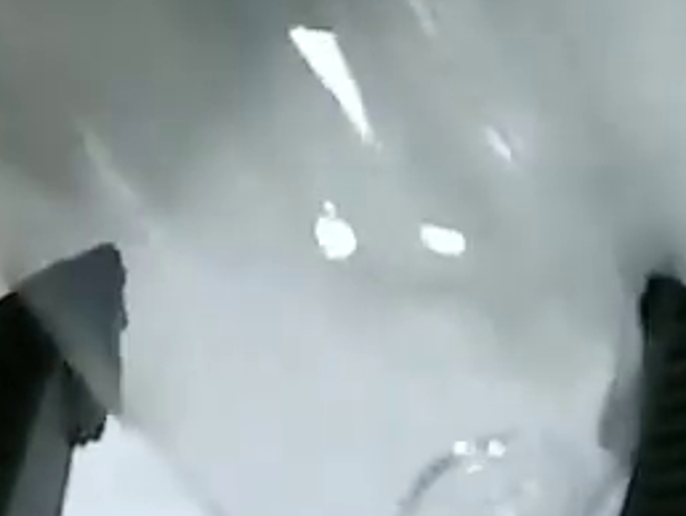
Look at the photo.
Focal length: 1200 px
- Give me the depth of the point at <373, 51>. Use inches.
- 4.8 in
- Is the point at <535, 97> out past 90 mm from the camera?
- yes
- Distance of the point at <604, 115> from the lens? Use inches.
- 4.8 in
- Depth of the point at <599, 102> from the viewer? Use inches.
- 4.8 in
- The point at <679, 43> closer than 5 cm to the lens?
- no
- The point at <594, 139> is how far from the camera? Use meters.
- 0.124 m
